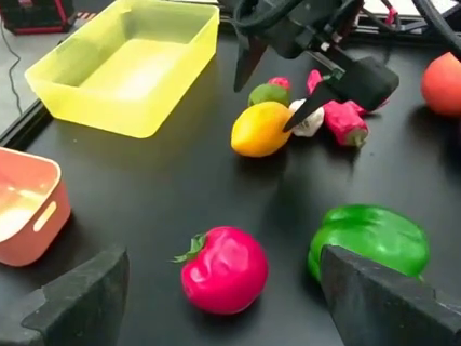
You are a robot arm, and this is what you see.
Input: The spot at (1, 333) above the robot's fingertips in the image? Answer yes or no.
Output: no
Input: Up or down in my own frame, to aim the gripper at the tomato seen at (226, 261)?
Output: down
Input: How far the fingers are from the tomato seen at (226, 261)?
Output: 0.150 m
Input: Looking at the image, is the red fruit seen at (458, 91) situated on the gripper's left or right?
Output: right
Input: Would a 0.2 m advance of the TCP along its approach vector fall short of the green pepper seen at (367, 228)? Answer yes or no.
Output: no
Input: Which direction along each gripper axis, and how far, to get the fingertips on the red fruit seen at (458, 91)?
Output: right: 0.281 m / up: 0.036 m / forward: 0.304 m
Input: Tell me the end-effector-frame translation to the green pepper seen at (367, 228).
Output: right: 0.118 m / down: 0.054 m / forward: 0.139 m
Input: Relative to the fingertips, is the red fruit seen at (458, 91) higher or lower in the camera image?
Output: higher
